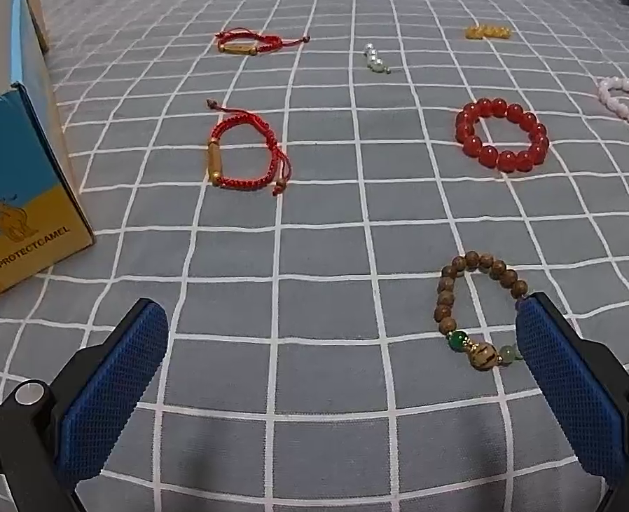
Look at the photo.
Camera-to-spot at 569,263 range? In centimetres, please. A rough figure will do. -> Around 22 cm.
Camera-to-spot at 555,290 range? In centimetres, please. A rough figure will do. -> Around 21 cm.
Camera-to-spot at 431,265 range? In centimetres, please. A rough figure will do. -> Around 22 cm.
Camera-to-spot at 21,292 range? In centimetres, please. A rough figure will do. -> Around 22 cm.
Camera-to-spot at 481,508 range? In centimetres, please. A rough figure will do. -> Around 15 cm.
